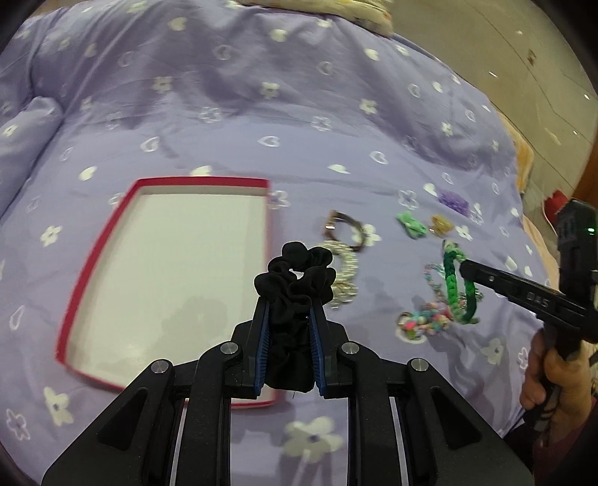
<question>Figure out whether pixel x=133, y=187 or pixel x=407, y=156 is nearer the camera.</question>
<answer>The nearer one is pixel x=133, y=187.</answer>
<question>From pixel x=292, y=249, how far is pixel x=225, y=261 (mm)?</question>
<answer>I get 137mm.</answer>
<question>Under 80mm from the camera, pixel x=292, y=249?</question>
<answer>No.</answer>
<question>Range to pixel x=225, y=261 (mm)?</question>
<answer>It's 255mm away.</answer>
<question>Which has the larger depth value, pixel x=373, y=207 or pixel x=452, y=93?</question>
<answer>I'd go with pixel x=452, y=93.</answer>
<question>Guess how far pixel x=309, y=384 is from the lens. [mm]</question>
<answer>It's about 97mm away.</answer>
